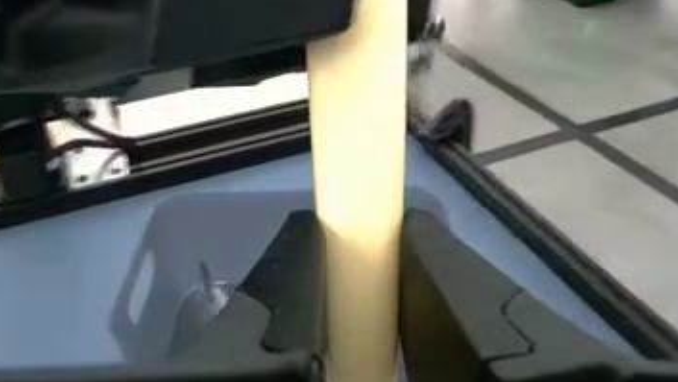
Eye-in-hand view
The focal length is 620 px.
- closer to camera: point (629, 317) or point (663, 58)?
- point (629, 317)
- closer to camera: point (411, 129) or point (346, 141)?
- point (346, 141)
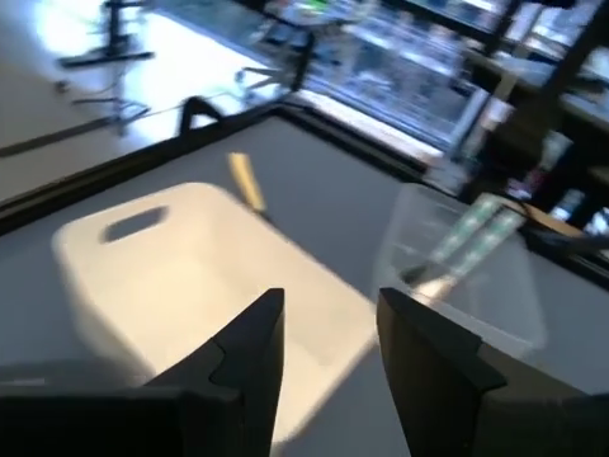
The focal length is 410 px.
- closer to camera: point (133, 128) or point (80, 67)?
- point (133, 128)
- closer to camera: point (61, 211) or point (448, 367)?
- point (448, 367)
